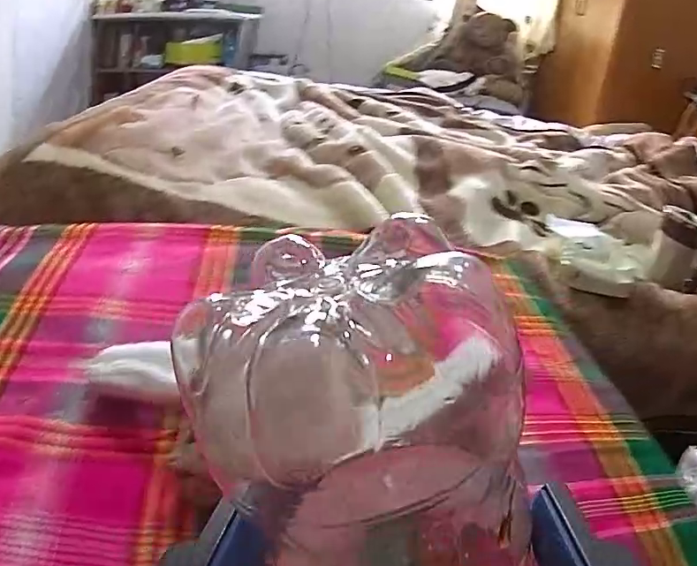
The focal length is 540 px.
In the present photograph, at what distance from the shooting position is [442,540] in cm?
9.0

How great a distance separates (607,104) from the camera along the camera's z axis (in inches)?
74.80

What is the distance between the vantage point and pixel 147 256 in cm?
44.3

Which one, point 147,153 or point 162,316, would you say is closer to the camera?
point 162,316

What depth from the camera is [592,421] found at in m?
0.335

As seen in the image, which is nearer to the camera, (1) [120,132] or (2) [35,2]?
(1) [120,132]

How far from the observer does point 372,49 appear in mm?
2532

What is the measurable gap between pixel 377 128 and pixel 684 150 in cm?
95.7

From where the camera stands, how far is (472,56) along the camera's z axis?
2405mm

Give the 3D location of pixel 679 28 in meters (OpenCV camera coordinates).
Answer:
(1.281, -1.082, 1.729)

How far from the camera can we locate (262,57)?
8.240ft

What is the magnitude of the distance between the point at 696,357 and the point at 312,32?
7.787 ft

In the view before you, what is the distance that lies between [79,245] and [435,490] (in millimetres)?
441

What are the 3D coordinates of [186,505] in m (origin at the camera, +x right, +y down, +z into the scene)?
(-0.081, 0.105, 0.242)

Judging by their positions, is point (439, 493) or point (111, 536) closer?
point (439, 493)

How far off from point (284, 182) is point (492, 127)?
3.027 feet

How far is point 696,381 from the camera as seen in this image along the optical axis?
2.158 feet
